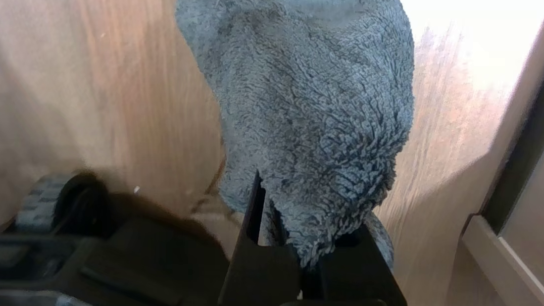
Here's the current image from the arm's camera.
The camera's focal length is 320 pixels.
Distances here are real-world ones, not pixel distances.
The distance from the spot at 119,81 to the spot at 527,288 is 630 millimetres.
Looking at the spot at 4,197 and the spot at 119,81, the camera sits closer to the spot at 119,81.
Of the spot at 42,6 and the spot at 413,178, the one farther from the camera is the spot at 413,178.
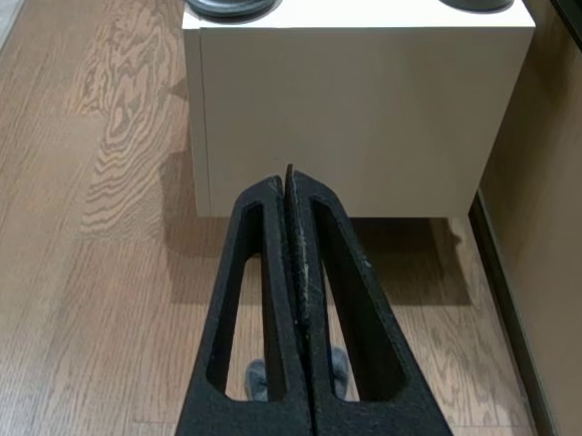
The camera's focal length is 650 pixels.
The distance from the spot at 366,138 to the floor at 41,311 is 505 millimetres.
Looking at the spot at 64,118 and the floor at 41,311, the camera sits closer to the floor at 41,311.
